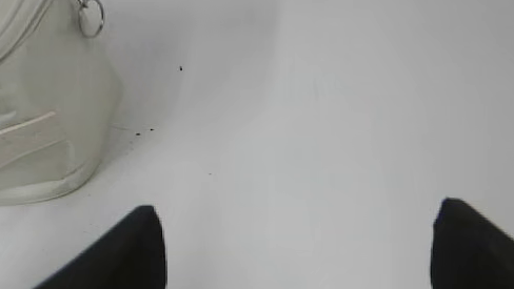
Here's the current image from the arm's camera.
remaining end effector advance to the bag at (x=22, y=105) (millimetres): 201
the bag left-right offset relative to the gripper (millimetres): 164 to the left
